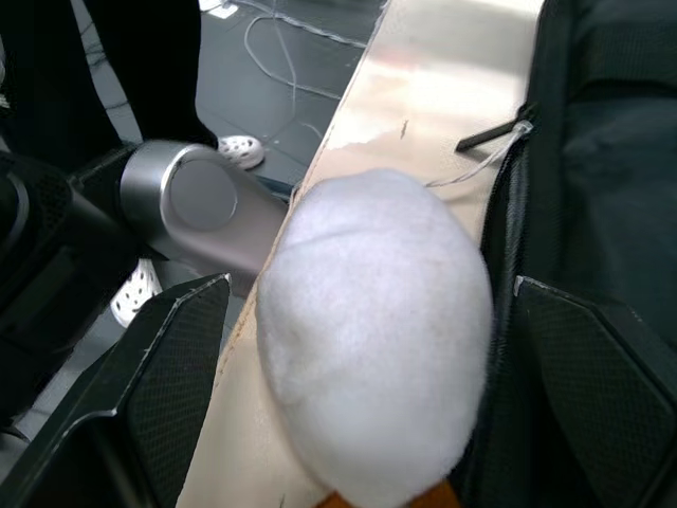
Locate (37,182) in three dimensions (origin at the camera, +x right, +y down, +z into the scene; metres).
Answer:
(-0.164, -0.039, 0.218)

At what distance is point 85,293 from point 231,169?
14.5 centimetres

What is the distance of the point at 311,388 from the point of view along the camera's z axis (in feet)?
0.27

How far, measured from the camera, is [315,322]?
8.5cm

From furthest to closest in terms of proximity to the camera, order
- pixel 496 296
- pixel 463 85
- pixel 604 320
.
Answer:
pixel 463 85
pixel 496 296
pixel 604 320

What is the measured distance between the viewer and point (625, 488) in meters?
0.06

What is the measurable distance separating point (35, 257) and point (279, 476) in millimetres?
187

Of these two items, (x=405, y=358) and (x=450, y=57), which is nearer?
(x=405, y=358)

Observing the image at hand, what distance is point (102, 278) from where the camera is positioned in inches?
9.95

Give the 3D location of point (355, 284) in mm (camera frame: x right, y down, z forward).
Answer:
(3, 6, 87)

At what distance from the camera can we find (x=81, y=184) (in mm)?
257

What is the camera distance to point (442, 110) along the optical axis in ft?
0.64

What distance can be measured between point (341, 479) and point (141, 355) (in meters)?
0.05

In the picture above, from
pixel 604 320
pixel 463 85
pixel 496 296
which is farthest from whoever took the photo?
pixel 463 85

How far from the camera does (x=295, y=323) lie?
0.09 metres

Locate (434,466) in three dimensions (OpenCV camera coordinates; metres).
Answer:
(0.018, 0.042, 0.081)

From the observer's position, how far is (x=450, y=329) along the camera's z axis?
85mm

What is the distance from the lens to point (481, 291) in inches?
3.71

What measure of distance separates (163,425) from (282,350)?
0.03 m

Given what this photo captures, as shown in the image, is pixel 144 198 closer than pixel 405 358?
No

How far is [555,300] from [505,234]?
0.04 m

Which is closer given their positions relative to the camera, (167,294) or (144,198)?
(167,294)

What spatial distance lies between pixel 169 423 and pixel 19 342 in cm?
20.2
